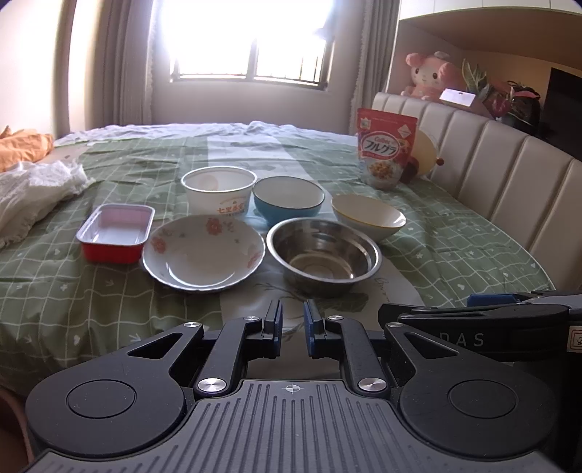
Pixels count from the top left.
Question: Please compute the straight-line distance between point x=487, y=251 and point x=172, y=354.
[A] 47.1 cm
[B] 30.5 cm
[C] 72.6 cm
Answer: [C] 72.6 cm

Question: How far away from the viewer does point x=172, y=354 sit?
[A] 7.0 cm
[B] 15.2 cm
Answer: [A] 7.0 cm

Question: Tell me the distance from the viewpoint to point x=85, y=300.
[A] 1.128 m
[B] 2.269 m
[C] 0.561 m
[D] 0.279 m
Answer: [D] 0.279 m

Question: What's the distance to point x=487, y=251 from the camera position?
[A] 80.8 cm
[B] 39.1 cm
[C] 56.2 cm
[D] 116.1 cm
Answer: [C] 56.2 cm

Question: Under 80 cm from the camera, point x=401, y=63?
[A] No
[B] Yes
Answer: [A] No

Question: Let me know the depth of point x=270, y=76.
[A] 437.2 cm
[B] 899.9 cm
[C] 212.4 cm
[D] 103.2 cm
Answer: [C] 212.4 cm

